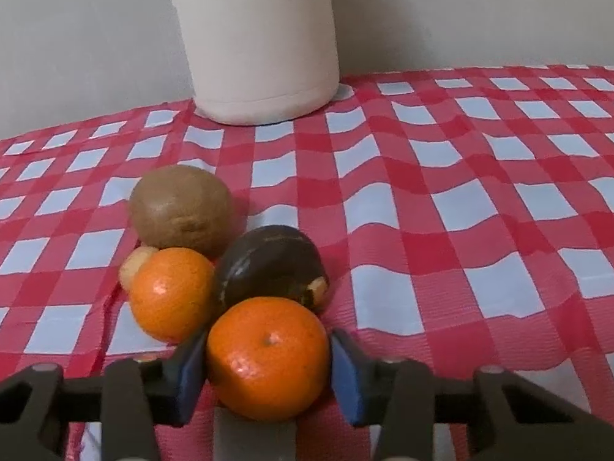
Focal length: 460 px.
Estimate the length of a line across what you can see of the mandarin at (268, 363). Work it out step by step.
Physical span ~ 3.7 cm
Opposite edges: (268, 296), (268, 422)
Span in pixels = 422 - 296 = 126 px
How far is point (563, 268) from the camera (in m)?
0.17
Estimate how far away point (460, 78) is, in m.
0.38
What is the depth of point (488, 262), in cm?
19.0
